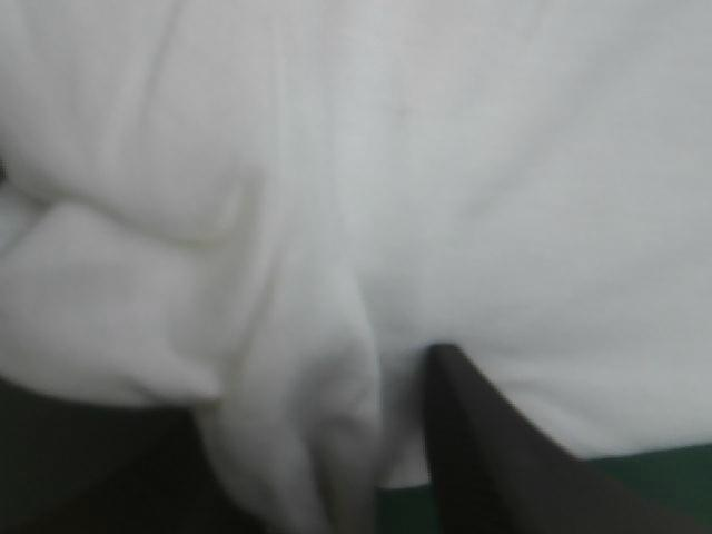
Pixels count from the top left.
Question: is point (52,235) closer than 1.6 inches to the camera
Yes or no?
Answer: No.

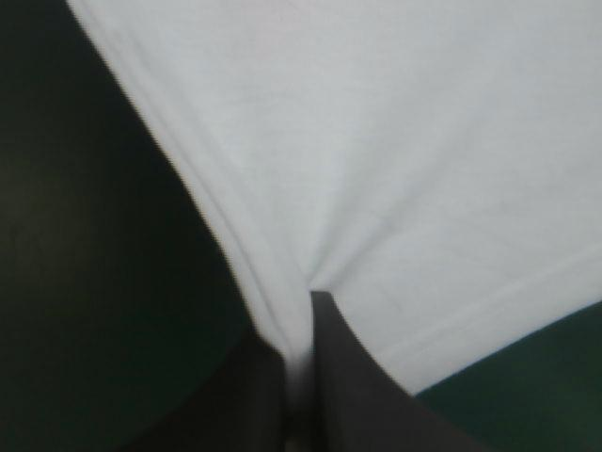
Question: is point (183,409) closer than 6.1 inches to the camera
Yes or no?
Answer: Yes.

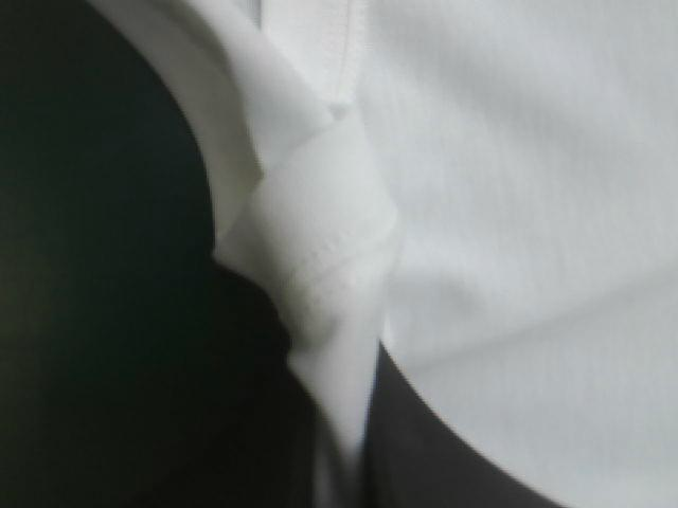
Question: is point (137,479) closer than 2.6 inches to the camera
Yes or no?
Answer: No.

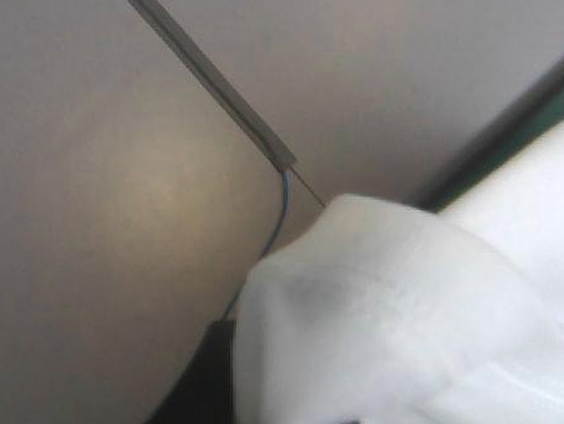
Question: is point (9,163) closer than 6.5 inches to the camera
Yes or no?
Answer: No.

